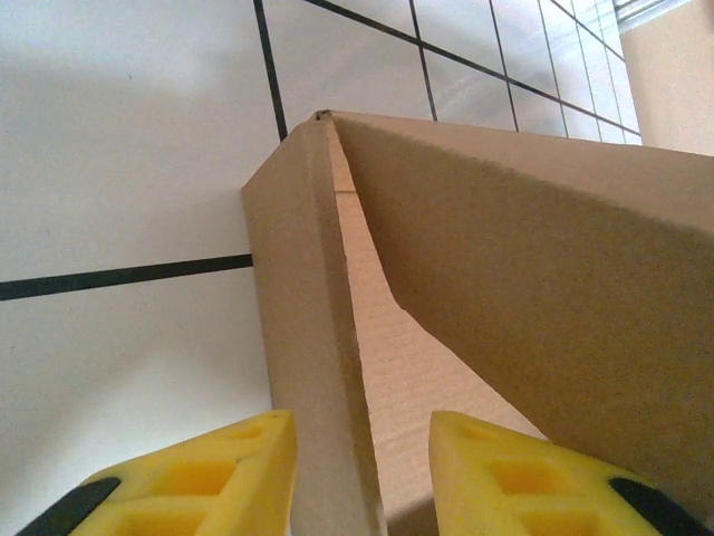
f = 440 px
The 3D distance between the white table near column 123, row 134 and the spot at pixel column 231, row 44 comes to 5 cm.
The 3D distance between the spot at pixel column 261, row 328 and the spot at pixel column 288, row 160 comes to 5 cm.
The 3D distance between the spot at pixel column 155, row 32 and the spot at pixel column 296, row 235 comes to 7 cm.
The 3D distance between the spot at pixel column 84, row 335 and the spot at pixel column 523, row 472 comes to 10 cm.
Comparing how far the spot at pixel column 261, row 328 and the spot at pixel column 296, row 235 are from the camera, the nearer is the spot at pixel column 296, row 235.
